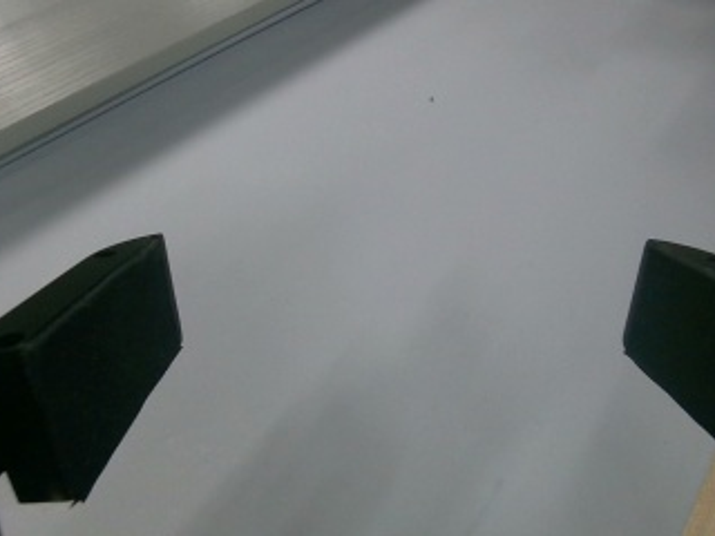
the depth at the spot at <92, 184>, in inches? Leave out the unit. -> 7.7
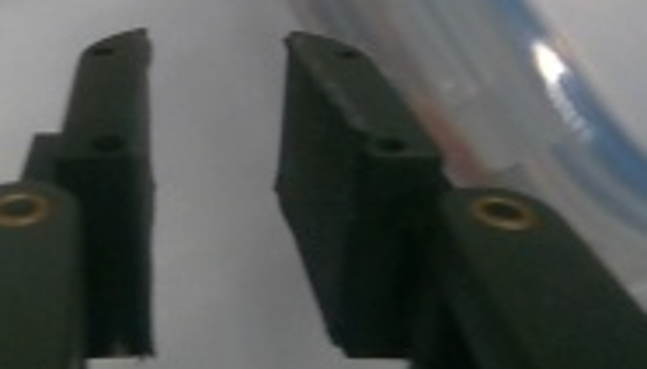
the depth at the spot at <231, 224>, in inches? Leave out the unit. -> 6.0
